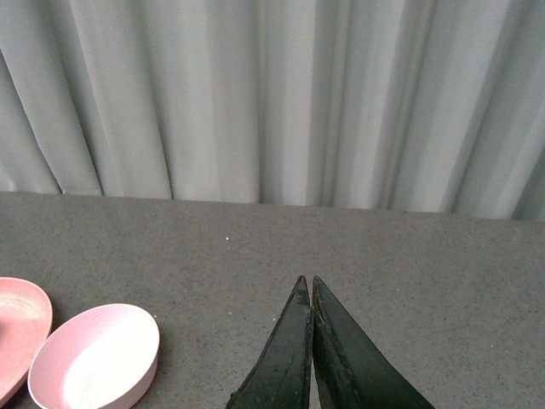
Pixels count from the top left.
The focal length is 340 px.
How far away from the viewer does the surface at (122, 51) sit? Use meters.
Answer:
Maybe 0.51 meters.
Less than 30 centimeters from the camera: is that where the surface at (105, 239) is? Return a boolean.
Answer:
false
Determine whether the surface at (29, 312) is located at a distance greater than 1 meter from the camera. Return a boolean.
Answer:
false
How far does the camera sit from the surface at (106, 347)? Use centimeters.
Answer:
The depth is 38 centimeters.
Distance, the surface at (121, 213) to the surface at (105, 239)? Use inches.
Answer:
About 3 inches, straight-line.
